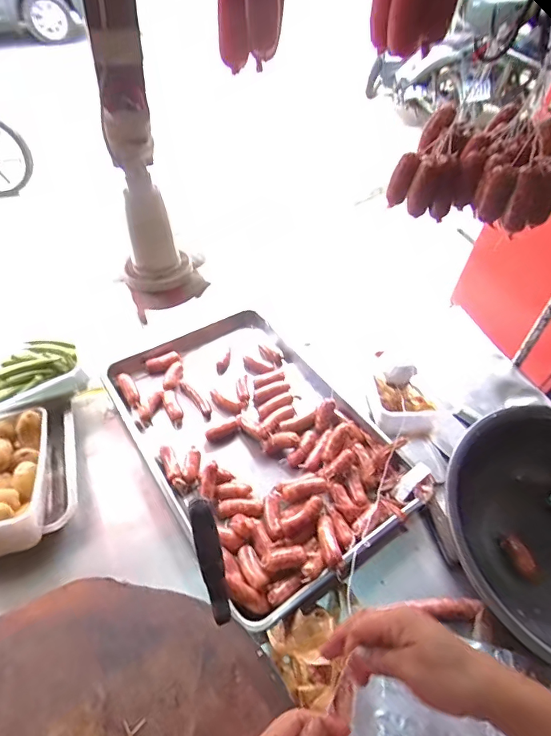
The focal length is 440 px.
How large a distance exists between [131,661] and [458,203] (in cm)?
71.5

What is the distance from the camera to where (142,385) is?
917mm

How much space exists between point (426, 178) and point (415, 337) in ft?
1.29

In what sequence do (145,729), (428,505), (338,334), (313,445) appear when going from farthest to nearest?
(338,334)
(313,445)
(428,505)
(145,729)

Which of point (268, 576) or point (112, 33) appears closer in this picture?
point (112, 33)

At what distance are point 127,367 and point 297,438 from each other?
0.40 m

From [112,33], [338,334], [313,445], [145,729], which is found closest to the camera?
[112,33]

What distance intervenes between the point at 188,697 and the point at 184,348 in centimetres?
64.5

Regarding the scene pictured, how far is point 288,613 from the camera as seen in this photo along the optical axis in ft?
2.06

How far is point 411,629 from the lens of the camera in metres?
0.37

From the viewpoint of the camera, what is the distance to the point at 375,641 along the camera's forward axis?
37.7 centimetres

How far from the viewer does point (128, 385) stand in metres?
0.90

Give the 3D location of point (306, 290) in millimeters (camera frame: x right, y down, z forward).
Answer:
(76, -191, 1075)

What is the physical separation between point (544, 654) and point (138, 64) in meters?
0.77

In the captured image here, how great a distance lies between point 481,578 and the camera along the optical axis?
0.58m

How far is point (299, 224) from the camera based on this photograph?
101.5 cm

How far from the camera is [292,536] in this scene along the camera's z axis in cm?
70.8

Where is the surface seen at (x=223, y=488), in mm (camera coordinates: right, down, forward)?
(-90, 207, 762)

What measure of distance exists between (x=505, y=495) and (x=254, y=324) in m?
0.62

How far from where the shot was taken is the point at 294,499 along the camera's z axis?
2.436 ft

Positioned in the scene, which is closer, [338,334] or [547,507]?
[547,507]

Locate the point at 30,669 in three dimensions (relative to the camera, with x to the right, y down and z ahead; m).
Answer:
(-0.286, 0.351, 0.520)

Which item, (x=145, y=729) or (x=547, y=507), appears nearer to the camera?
(x=145, y=729)
